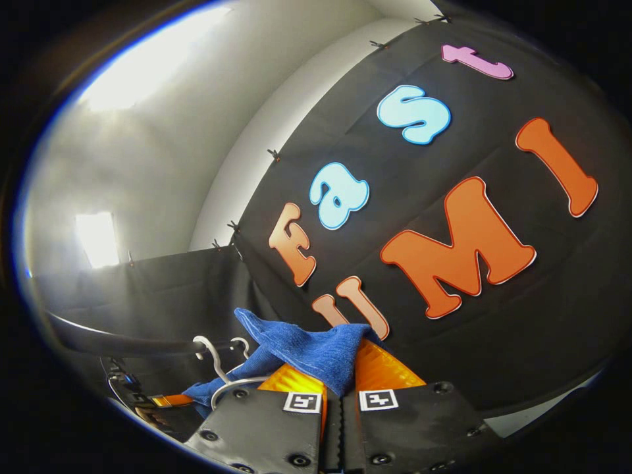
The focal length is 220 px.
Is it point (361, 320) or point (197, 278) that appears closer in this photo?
point (361, 320)

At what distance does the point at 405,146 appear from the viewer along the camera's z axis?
21.66 inches

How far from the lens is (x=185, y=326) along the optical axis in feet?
2.641

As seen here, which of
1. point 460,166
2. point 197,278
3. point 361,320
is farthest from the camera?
point 197,278

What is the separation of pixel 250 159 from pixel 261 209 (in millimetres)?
449

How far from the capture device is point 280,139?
1024 mm

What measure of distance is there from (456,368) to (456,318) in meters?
0.253

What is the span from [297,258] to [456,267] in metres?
0.594

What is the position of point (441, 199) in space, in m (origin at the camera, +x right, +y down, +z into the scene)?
(0.337, -0.120, 0.493)

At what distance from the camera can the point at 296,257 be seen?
857 mm

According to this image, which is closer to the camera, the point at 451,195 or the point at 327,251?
the point at 451,195

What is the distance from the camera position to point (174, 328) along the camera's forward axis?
29.50 inches

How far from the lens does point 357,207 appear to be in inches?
26.33

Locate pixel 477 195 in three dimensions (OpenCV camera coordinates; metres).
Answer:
(0.417, -0.127, 0.425)

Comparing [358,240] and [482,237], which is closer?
[482,237]

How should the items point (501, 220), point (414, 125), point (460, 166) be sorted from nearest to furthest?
point (501, 220), point (460, 166), point (414, 125)

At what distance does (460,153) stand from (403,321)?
608 mm

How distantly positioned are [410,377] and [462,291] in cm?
54.3

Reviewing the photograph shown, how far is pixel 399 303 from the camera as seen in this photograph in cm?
59.3

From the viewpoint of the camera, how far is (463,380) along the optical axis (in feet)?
1.481

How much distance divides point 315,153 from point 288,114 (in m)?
0.503

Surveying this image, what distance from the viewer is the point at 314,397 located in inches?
2.47

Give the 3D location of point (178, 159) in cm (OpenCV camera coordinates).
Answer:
(-138.6, -87.0, 165.9)
